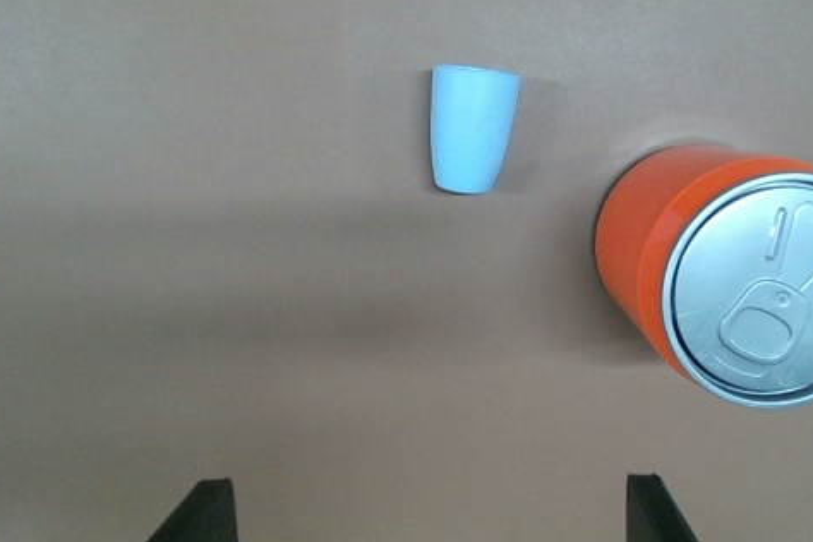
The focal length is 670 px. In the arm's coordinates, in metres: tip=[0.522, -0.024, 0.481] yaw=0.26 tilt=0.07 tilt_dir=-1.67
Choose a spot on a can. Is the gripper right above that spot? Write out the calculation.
Can: pixel (746, 277)
Going straight down, the gripper lands at: (471, 215)
Gap right in the image ≈ 0.190 m
Gap up in the image ≈ -0.016 m
Image right, in the arm's axes = (cos(yaw), sin(yaw)) = (cos(0.26), sin(0.26)) = (0.966, 0.257)
Image up, in the arm's axes = (-sin(yaw), cos(yaw)) = (-0.257, 0.966)
Move = gap right · image right + gap up · image up = 0.190 · (0.966, 0.257) + (-0.016) · (-0.257, 0.966) = (0.188, 0.033) m
Goal = tip + move = (0.522, -0.024) + (0.188, 0.033) = (0.710, 0.009) m
Distance to move = √(0.188² + 0.033²) = 0.191 m
Lined up (within 0.02 m)? 0.191 ≥ 0.02, so no
